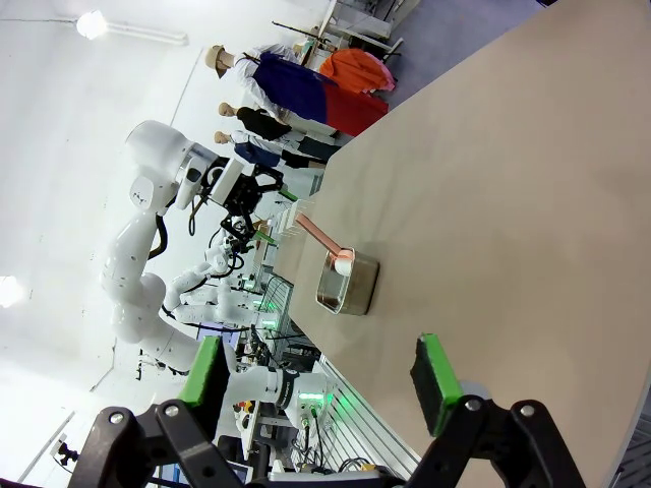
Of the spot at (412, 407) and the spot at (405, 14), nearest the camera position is the spot at (412, 407).
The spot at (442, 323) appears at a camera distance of 44.7 centimetres.
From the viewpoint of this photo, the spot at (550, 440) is 7.5 centimetres away.
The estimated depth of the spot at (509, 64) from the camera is 42.3 centimetres.
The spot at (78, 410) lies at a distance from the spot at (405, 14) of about 577.8 centimetres.
